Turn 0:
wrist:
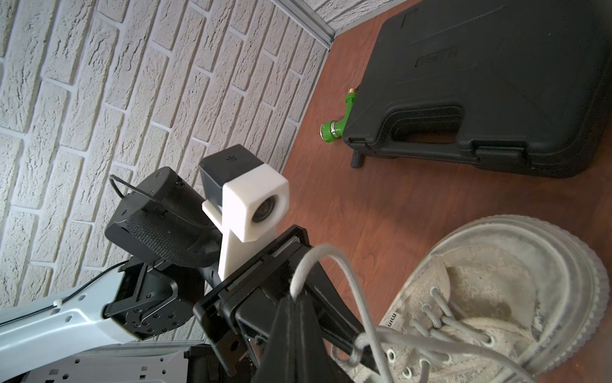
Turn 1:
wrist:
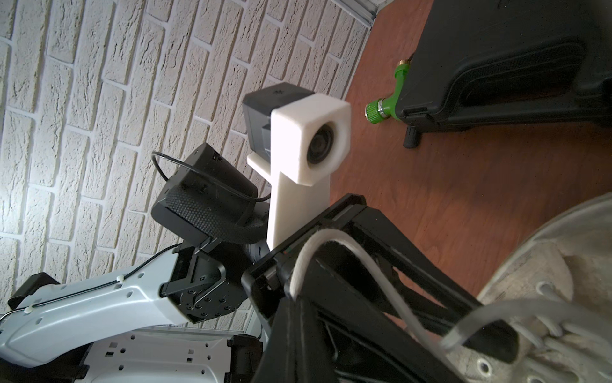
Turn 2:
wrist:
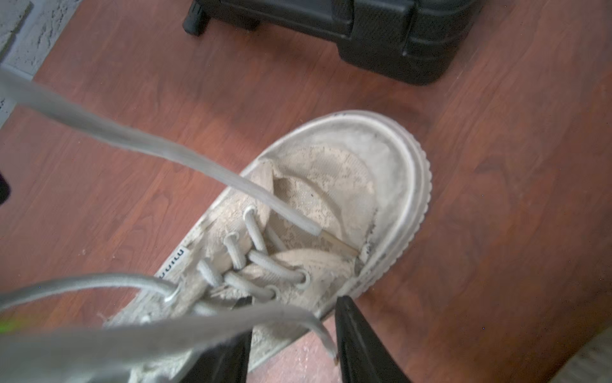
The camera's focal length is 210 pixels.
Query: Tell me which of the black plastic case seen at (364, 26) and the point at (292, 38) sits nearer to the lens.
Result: The black plastic case seen at (364, 26)
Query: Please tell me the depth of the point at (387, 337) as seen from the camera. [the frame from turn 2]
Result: 12.4 cm
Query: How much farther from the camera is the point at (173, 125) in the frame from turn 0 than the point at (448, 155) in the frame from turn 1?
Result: 27.1 cm
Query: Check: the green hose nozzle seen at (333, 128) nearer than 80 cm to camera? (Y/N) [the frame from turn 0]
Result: Y
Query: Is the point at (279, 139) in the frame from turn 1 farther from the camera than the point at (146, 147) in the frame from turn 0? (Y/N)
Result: N
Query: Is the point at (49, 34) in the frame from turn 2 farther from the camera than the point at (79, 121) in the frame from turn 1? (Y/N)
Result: N
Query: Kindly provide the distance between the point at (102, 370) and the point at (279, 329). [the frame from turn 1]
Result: 37.9 cm
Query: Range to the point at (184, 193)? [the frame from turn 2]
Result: 19.1 cm
